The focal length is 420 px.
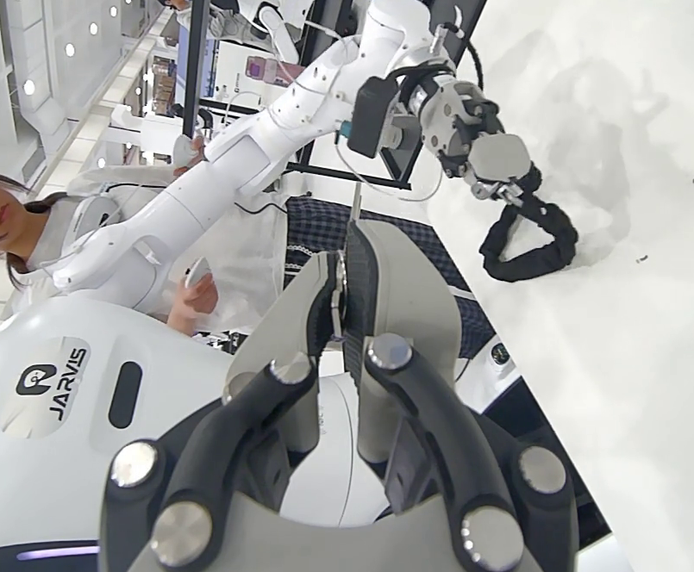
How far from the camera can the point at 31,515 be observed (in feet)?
1.072

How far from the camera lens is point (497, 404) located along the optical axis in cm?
95.2

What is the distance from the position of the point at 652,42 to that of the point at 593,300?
277 mm

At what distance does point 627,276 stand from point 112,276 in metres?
0.627

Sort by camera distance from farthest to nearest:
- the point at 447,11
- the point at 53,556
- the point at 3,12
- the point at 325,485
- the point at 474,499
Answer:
the point at 3,12 > the point at 447,11 > the point at 325,485 > the point at 53,556 > the point at 474,499

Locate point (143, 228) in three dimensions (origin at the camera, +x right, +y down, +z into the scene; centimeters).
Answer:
(-29.4, -8.2, 58.1)

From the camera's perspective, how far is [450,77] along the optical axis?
41.1 cm

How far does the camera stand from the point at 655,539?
37.4 cm

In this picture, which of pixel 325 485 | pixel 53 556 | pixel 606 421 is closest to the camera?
pixel 53 556

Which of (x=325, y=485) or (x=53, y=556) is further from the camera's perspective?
(x=325, y=485)

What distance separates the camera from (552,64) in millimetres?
505

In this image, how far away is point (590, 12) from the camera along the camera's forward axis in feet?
1.469

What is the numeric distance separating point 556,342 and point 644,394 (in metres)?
0.115

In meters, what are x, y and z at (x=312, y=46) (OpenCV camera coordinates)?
(-0.118, -0.751, 1.227)

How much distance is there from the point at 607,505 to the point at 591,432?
7.1 cm

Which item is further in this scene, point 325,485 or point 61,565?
point 325,485

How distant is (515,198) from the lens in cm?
38.0

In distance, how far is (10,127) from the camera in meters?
4.539

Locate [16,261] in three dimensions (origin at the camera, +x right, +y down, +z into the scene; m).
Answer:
(-0.662, -0.048, 0.801)

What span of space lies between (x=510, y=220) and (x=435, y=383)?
1.727 feet

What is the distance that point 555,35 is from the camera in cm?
49.9

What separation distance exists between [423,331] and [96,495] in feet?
1.230
